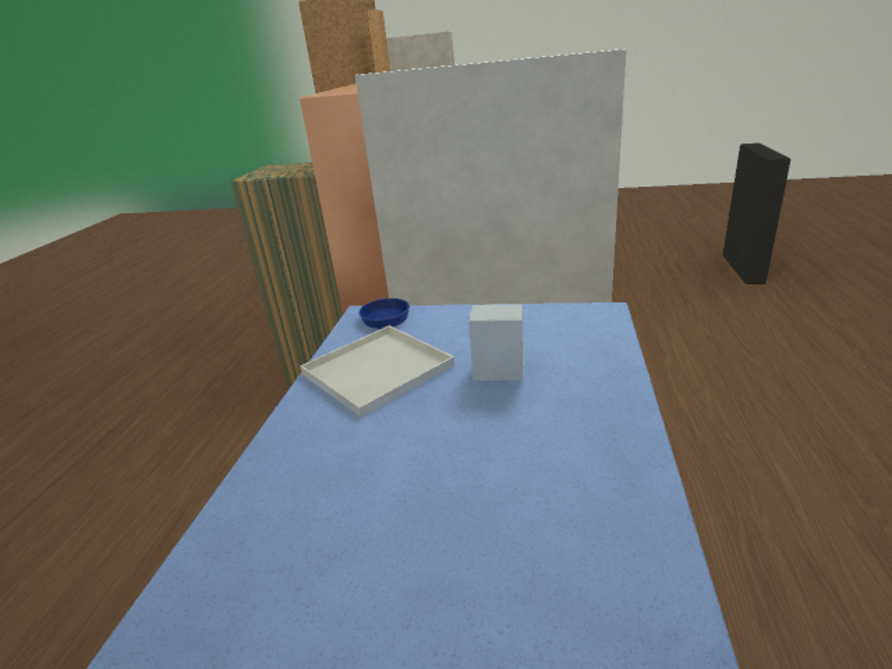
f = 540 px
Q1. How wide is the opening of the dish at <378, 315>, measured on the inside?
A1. 8 cm

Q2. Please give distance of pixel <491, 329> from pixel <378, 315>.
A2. 31 cm

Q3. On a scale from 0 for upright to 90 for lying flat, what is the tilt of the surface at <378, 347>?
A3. 89 degrees

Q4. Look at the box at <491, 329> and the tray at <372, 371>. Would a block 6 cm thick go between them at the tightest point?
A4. no

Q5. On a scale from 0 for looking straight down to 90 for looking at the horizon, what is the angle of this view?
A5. 62 degrees

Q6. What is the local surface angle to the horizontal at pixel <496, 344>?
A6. 90 degrees

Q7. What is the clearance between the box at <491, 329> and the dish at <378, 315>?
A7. 19 cm

